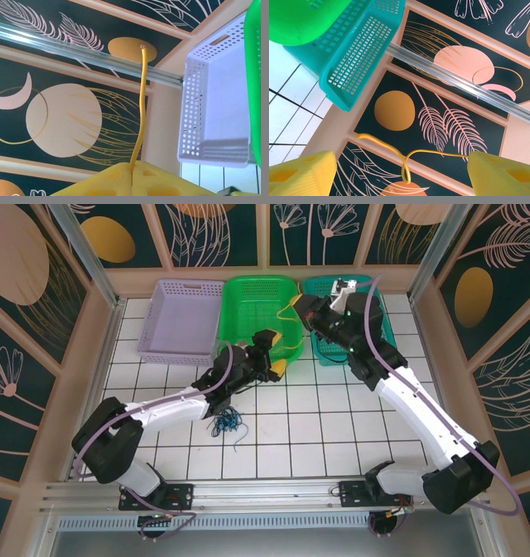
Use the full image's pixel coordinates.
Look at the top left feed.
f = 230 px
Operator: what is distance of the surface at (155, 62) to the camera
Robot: around 0.86 m
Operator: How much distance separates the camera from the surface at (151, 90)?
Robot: around 0.91 m
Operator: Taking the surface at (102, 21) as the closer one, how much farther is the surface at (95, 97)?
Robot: around 0.15 m
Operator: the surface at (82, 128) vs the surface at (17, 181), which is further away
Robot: the surface at (82, 128)
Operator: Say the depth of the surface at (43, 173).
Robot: around 0.70 m
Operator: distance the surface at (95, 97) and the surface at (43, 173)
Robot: around 0.30 m
